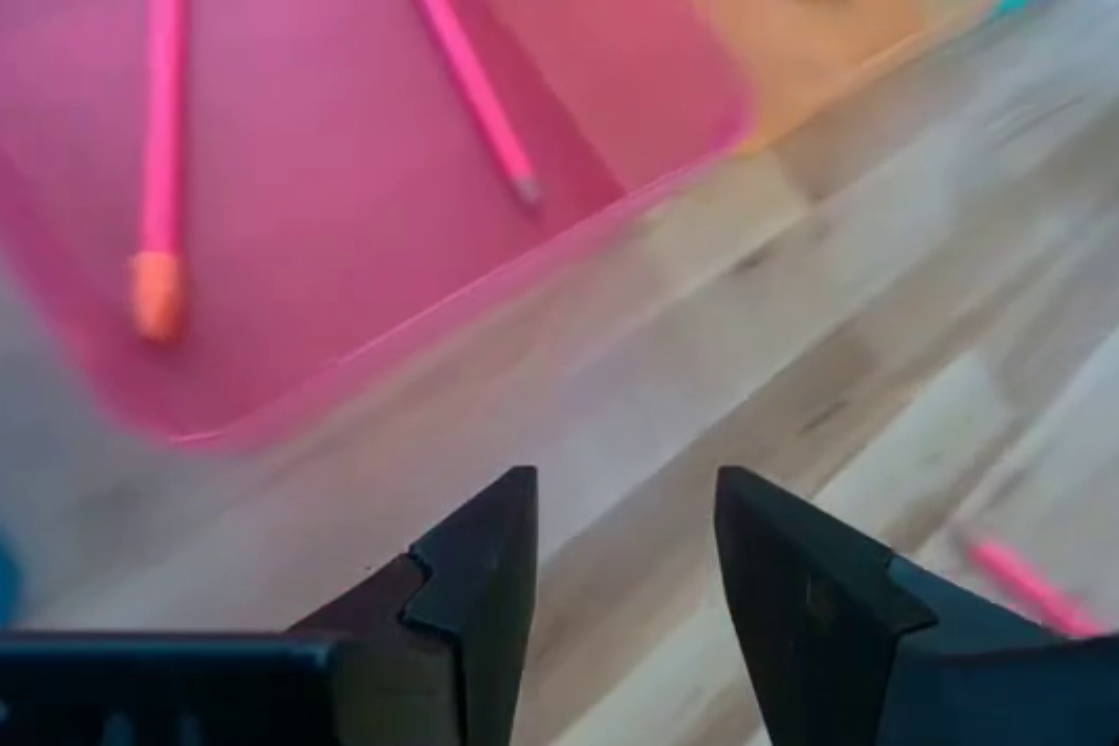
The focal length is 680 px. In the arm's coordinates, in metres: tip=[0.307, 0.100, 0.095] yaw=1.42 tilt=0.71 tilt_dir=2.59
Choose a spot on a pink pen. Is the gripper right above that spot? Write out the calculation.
Pink pen: at (449, 32)
Where the gripper would land: (497, 543)
Gap right in the image ≈ -0.027 m
Gap up in the image ≈ 0.178 m
Image right, in the arm's axes = (cos(yaw), sin(yaw)) = (cos(1.42), sin(1.42)) = (0.150, 0.989)
Image up, in the arm's axes = (-sin(yaw), cos(yaw)) = (-0.989, 0.150)
Move = gap right × image right + gap up × image up = -0.027 × (0.150, 0.989) + 0.178 × (-0.989, 0.150) = (-0.180, 0.000) m
New position = tip + move = (0.307, 0.100) + (-0.180, 0.000) = (0.127, 0.100) m
Length of the move = √((-0.180)² + 0.000²) = 0.180 m
Lined up (within 0.02 m)? 0.180 ≥ 0.02, so no
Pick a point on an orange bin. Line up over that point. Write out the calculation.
Orange bin: at (816, 49)
Where the gripper would land: (497, 543)
Gap right in the image ≈ 0.138 m
Gap up in the image ≈ 0.223 m
Image right, in the arm's axes = (cos(yaw), sin(yaw)) = (cos(1.42), sin(1.42)) = (0.150, 0.989)
Image up, in the arm's axes = (-sin(yaw), cos(yaw)) = (-0.989, 0.150)
Move = gap right × image right + gap up × image up = 0.138 × (0.150, 0.989) + 0.223 × (-0.989, 0.150) = (-0.200, 0.170) m
New position = tip + move = (0.307, 0.100) + (-0.200, 0.170) = (0.107, 0.270) m
Length of the move = √((-0.200)² + 0.170²) = 0.262 m
Already lined up (within 0.02 m)? 0.262 ≥ 0.02, so no
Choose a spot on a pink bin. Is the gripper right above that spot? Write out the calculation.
Pink bin: at (365, 237)
Where the gripper would land: (497, 543)
Gap right in the image ≈ -0.048 m
Gap up in the image ≈ 0.096 m
Image right, in the arm's axes = (cos(yaw), sin(yaw)) = (cos(1.42), sin(1.42)) = (0.150, 0.989)
Image up, in the arm's axes = (-sin(yaw), cos(yaw)) = (-0.989, 0.150)
Move = gap right × image right + gap up × image up = -0.048 × (0.150, 0.989) + 0.096 × (-0.989, 0.150) = (-0.102, -0.033) m
New position = tip + move = (0.307, 0.100) + (-0.102, -0.033) = (0.205, 0.067) m
Length of the move = √((-0.102)² + (-0.033)²) = 0.107 m
Lined up (within 0.02 m)? 0.107 ≥ 0.02, so no
